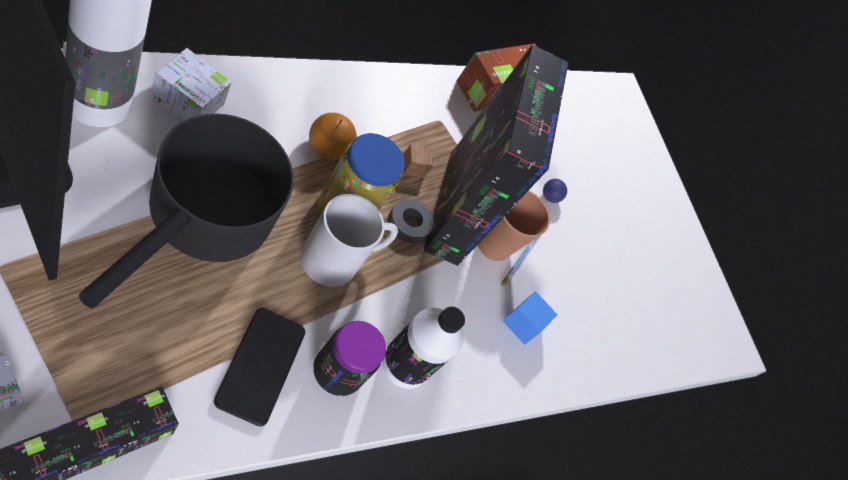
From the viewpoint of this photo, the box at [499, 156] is 105 cm away.
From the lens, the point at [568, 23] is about 317 cm away.
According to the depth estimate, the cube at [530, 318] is 119 cm from the camera.
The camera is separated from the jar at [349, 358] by 100 cm.
